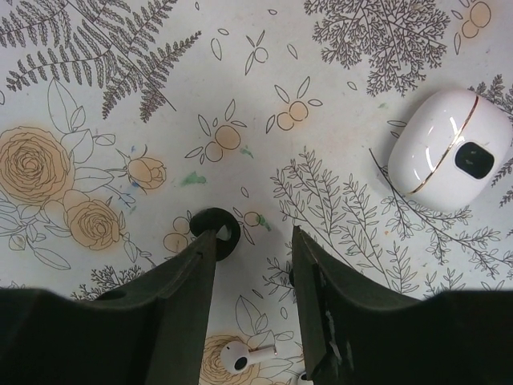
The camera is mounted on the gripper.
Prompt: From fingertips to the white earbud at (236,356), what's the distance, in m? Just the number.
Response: 0.069

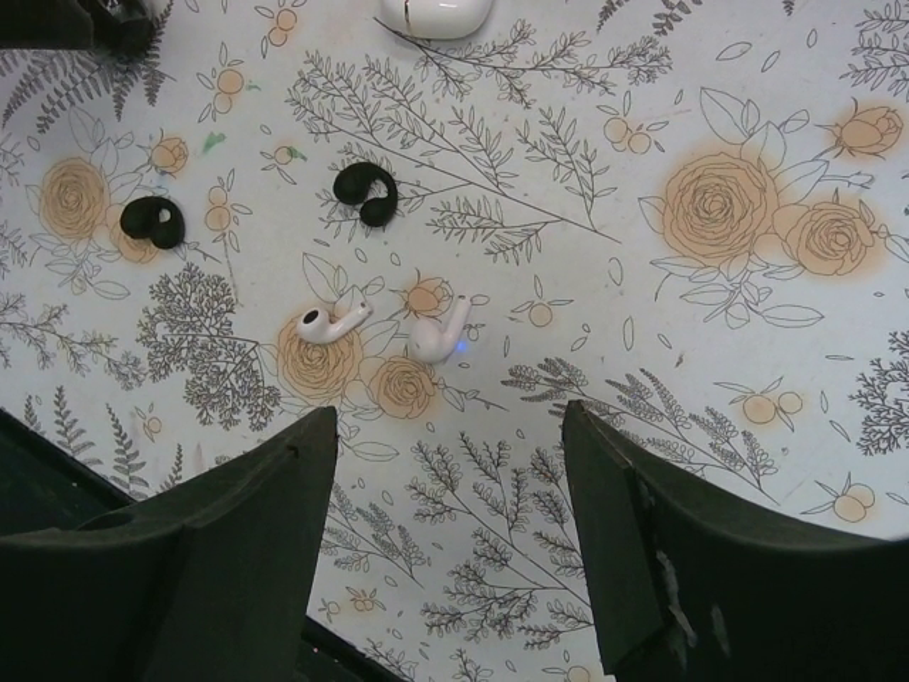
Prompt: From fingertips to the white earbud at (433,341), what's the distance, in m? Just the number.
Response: 0.076

